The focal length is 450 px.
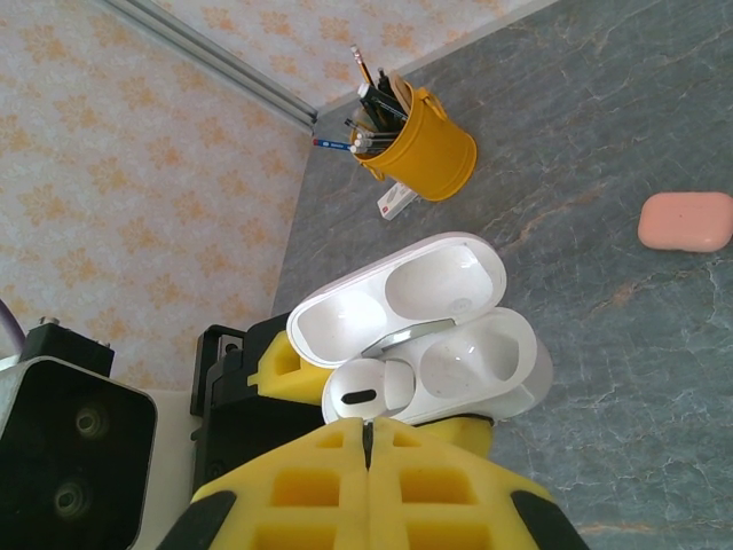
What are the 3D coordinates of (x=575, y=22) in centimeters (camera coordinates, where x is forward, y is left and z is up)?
(47.5, -21.9, 26.6)

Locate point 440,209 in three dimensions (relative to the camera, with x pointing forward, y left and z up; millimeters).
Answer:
(539, -83, 75)

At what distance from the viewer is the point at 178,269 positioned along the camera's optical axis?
0.730 metres

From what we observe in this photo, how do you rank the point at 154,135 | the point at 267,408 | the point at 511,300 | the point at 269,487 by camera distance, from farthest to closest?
the point at 154,135 > the point at 511,300 > the point at 267,408 > the point at 269,487

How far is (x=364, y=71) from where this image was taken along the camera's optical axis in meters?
0.480

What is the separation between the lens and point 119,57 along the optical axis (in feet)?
2.231

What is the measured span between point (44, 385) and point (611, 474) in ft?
1.192

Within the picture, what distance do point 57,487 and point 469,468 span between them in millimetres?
95

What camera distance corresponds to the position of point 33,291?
59.9 centimetres

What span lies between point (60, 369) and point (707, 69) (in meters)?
0.476

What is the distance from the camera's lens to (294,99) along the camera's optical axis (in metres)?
0.857

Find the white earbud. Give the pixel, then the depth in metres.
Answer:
(361, 395), 0.115 metres

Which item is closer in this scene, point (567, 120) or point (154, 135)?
point (567, 120)

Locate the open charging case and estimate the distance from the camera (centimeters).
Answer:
(481, 356), 10.7 centimeters

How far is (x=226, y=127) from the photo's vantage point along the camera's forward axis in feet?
2.605

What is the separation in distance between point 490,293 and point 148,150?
736 millimetres

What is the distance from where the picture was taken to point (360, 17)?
637 mm

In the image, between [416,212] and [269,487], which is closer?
[269,487]

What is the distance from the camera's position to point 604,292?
373 mm
